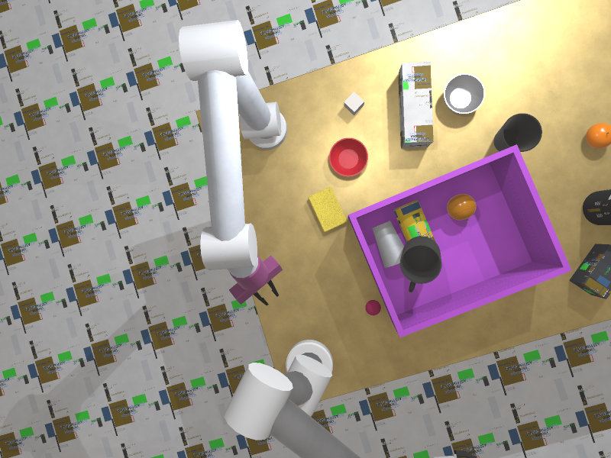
* **the mug at pixel (421, 261) camera depth (centimetres):** 110.6
* **distance from camera to the bowl at pixel (348, 156) (centimetres):** 119.7
* **the spot at (585, 323) range from camera (centimetres):** 115.0
* **distance from camera to the can at pixel (412, 220) (centimetres):** 111.9
